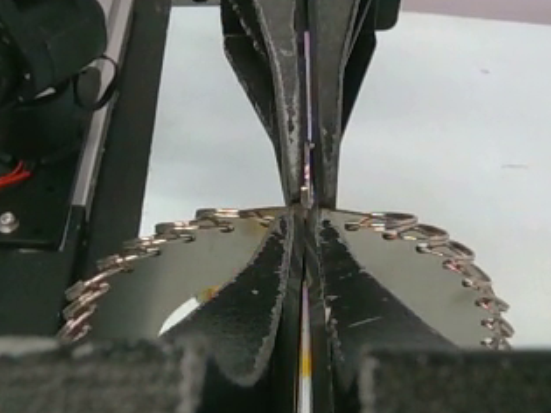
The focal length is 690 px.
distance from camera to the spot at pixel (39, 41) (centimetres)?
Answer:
43.3 centimetres
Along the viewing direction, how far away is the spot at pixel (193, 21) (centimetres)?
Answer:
69.2 centimetres
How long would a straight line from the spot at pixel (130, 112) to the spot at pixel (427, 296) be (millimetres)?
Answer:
443 millimetres
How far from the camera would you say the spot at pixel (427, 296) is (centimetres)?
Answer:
20.1 centimetres
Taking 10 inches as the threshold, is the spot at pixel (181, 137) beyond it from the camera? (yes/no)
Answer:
yes
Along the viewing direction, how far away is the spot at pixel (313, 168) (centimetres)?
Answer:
18.7 centimetres
